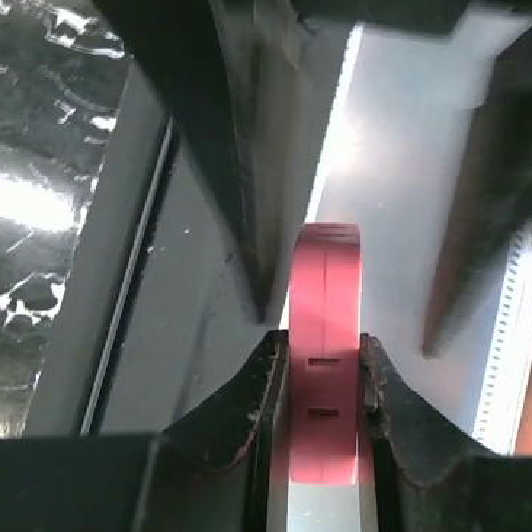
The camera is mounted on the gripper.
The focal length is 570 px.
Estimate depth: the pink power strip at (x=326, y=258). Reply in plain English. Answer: The camera is separated from the pink power strip at (x=326, y=258) by 131 mm.
